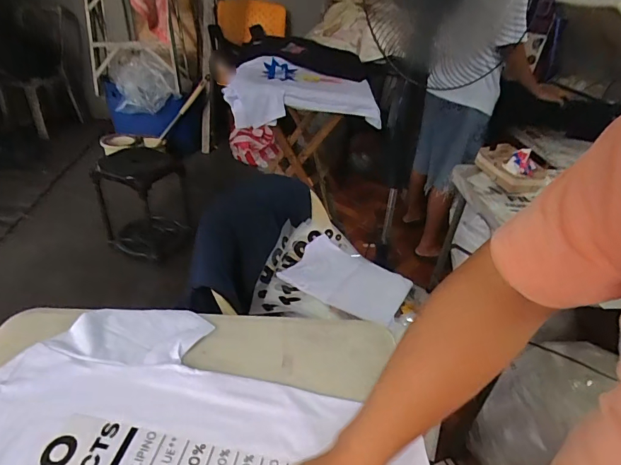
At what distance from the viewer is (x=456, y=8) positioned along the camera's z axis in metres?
0.92

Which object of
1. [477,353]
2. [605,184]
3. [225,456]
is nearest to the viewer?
[605,184]

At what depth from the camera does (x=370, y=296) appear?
0.97 m

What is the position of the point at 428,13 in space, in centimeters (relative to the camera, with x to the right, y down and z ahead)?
(26.9, -49.6, 92.6)

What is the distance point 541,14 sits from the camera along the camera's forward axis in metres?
2.37

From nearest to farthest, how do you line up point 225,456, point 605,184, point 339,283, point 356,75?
point 605,184 → point 225,456 → point 339,283 → point 356,75

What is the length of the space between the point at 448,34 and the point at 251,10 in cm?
182.3

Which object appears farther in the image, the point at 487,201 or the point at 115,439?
the point at 487,201

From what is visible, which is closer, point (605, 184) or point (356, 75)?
point (605, 184)

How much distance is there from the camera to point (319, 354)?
627mm

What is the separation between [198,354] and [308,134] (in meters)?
2.38

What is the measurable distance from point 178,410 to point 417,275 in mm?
1782

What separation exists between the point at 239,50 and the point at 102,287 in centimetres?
164.4

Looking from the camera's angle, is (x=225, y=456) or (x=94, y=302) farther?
(x=94, y=302)

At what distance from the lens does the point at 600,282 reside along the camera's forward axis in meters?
0.30

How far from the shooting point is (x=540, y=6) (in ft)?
7.56

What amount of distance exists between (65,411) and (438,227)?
1.87m

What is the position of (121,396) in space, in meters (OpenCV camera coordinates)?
(-0.248, 0.215, 0.535)

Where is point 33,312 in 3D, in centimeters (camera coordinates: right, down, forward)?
(-43.1, 12.5, 63.6)

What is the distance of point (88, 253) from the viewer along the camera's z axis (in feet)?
6.49

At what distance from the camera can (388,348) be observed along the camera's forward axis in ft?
2.10

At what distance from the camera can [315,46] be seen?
2.32 metres

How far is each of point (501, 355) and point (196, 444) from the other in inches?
14.31
